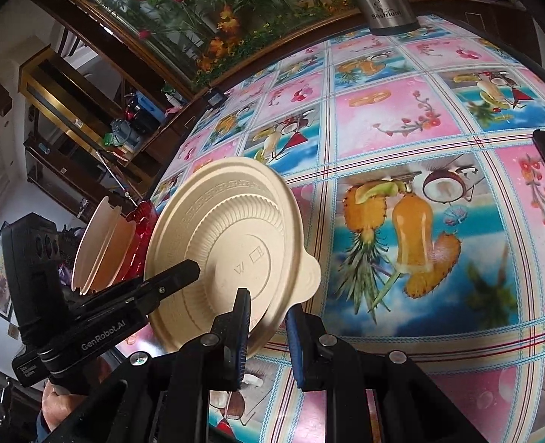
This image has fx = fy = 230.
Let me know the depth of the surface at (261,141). 31.0 cm
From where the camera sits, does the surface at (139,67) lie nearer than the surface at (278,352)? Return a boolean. false
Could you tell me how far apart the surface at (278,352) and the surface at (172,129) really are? 168.2 cm
